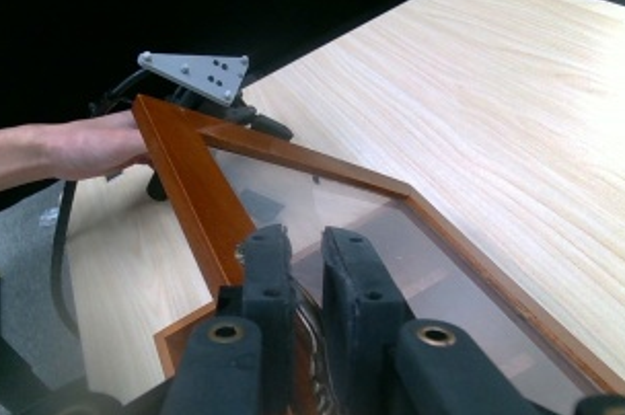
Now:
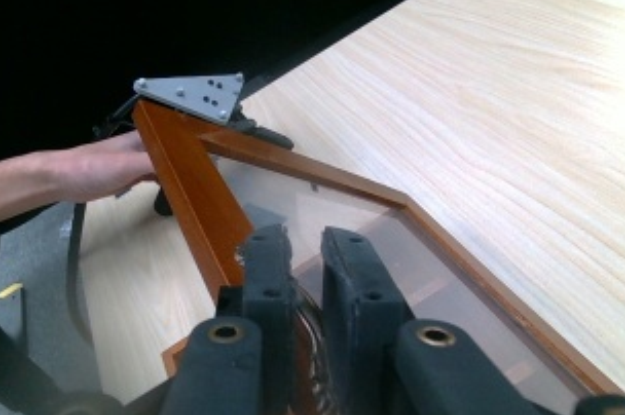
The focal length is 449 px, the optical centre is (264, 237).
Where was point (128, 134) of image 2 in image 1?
[126, 112]
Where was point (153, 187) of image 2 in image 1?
[146, 171]
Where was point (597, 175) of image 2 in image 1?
[594, 177]
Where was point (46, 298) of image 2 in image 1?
[22, 288]
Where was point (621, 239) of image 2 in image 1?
[618, 239]
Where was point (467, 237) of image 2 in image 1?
[466, 232]
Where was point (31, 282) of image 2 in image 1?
[7, 270]
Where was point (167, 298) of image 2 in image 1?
[158, 283]
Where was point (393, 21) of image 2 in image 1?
[395, 20]
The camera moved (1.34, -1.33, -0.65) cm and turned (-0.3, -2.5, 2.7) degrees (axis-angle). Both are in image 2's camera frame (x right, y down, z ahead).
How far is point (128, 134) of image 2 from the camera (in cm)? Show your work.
In image 1: (126, 112)
Lens distortion: small
With the camera's turn undone = (126, 112) rotated by (0.3, 2.5, -2.7) degrees = (141, 117)
Shift in y = 117 - 134 = -17 px
Pixels from centre = 117 - 237 = -120 px
Depth = (focal length * move down - pixels from centre * move ahead) / shift = (449 * (-1.33) - (-120) * (-0.65)) / (-17) = (-597.17 - 78) / (-17) = -675.17 / (-17) = 39.7 cm
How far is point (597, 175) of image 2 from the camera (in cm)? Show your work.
In image 1: (594, 177)
Lens distortion: small
With the camera's turn undone = (594, 177) rotated by (0.3, 2.5, -2.7) degrees = (622, 156)
Shift in x = 622 - 597 = 25 px
Pixels from centre = 622 - 264 = 358 px
Depth = (focal length * move right - pixels from centre * move ahead) / shift = (449 * 1.34 - 358 * (-0.65)) / 25 = (601.66 - (-232.7)) / 25 = 834.36 / 25 = 33.4 cm
